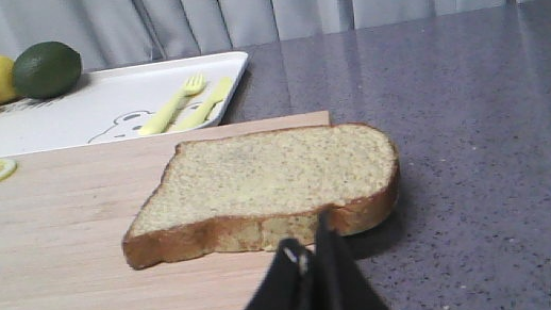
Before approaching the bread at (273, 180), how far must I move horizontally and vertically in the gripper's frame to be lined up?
left 0.020 m, down 0.055 m
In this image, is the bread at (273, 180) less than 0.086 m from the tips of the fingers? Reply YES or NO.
NO
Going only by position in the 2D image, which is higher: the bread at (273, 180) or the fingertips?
the bread at (273, 180)
